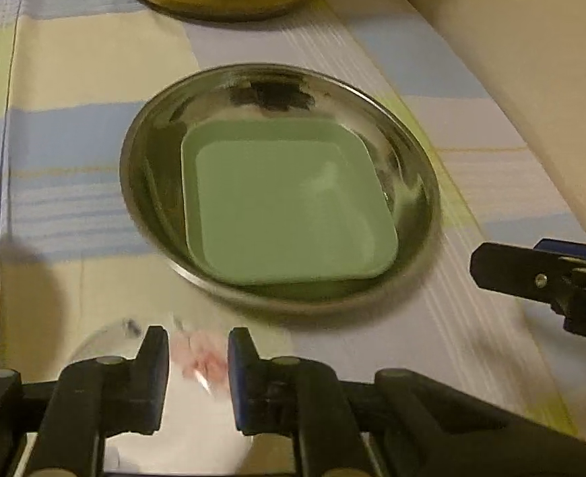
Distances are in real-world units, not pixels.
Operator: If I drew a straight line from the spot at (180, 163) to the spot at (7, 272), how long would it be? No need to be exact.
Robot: 5 in.
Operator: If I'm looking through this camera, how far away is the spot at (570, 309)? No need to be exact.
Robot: 6 in.
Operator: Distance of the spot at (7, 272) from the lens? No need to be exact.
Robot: 11 in.
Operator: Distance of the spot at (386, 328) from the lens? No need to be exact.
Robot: 12 in.
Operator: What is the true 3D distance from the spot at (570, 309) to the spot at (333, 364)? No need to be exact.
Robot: 6 in.
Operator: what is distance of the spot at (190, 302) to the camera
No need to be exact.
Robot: 12 in.
